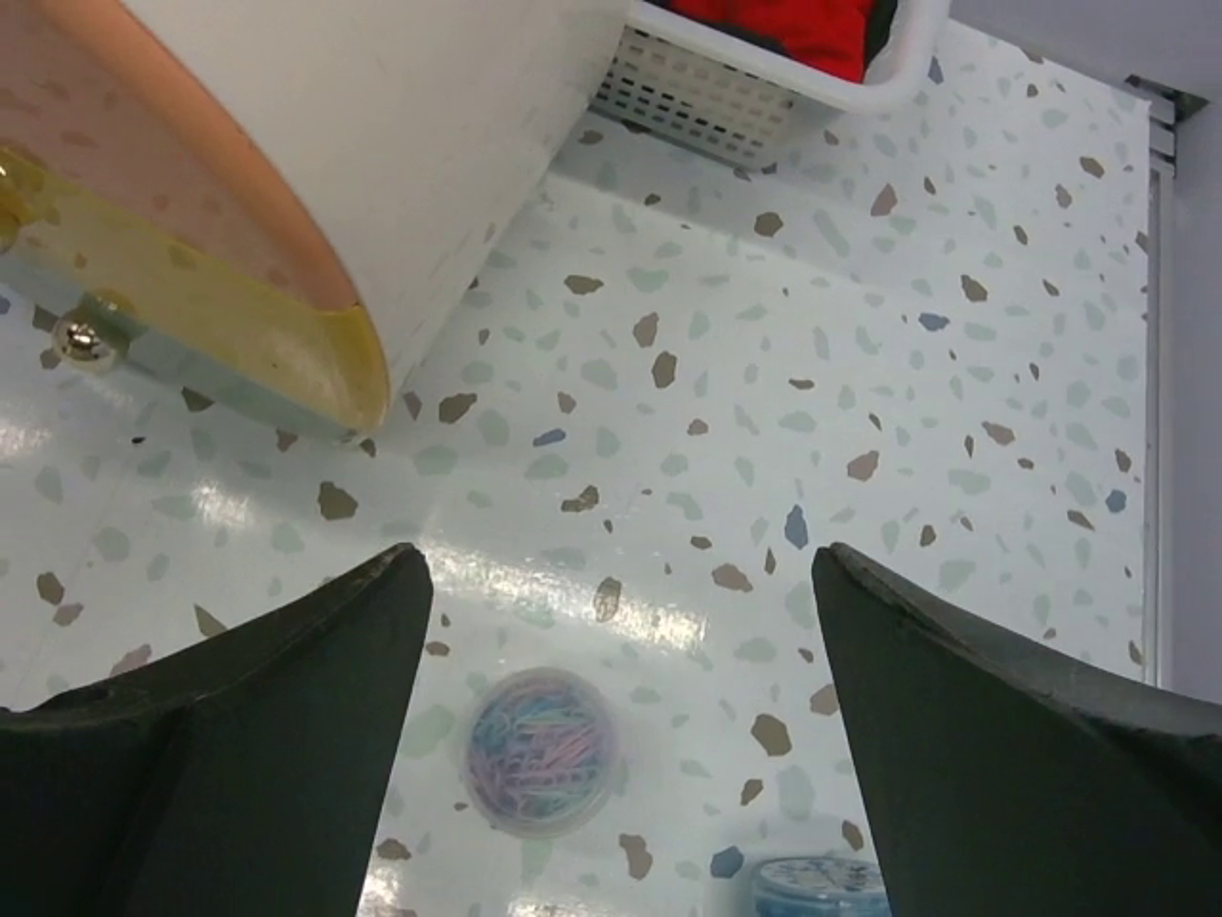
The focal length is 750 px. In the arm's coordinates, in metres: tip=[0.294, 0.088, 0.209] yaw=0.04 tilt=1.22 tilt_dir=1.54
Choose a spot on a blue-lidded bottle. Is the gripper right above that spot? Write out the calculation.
Blue-lidded bottle: pixel (799, 887)
Where the gripper would land: (532, 653)
Error right in the picture: about 0.102 m
Error up in the picture: about -0.088 m
Picture right, in the arm's axes = (cos(yaw), sin(yaw)) = (cos(0.04), sin(0.04)) = (0.999, 0.040)
Picture up, in the arm's axes = (-sin(yaw), cos(yaw)) = (-0.040, 0.999)
Move = error right * picture right + error up * picture up = 0.102 * (0.999, 0.040) + (-0.088) * (-0.040, 0.999) = (0.105, -0.084) m
New position = tip + move = (0.294, 0.088) + (0.105, -0.084) = (0.399, 0.004) m
Distance to move = sqrt(0.105^2 + (-0.084)^2) = 0.134 m
Lined up (within 0.02 m)? 0.134 >= 0.02, so no
